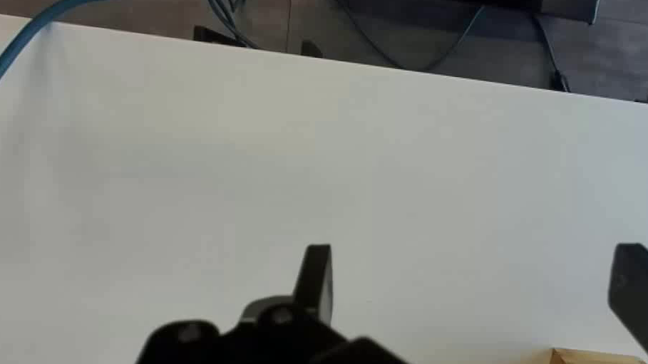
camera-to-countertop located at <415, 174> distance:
0.459m.
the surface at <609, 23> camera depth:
1.126m.
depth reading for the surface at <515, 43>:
1.120m.
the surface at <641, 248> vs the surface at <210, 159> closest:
The surface at <641, 248>.
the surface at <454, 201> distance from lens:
0.462m.
